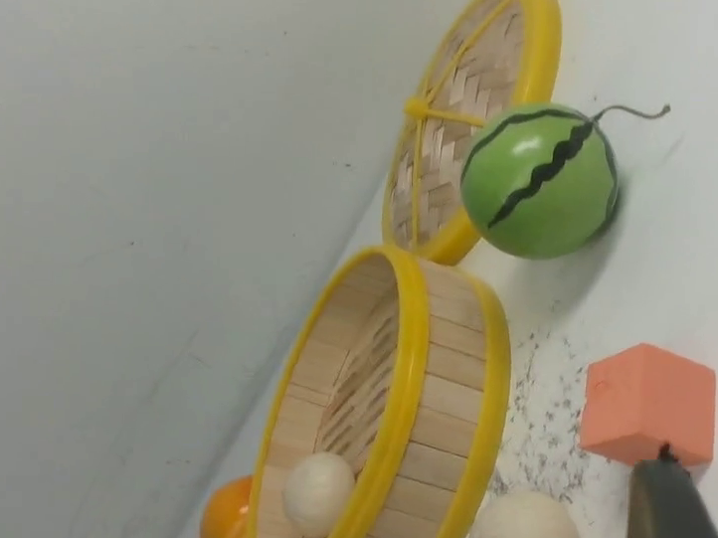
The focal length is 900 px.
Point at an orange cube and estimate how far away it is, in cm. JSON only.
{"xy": [650, 388], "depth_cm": 33.2}
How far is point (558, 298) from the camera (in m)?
0.474
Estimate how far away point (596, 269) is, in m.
0.447
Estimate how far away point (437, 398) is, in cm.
46.7
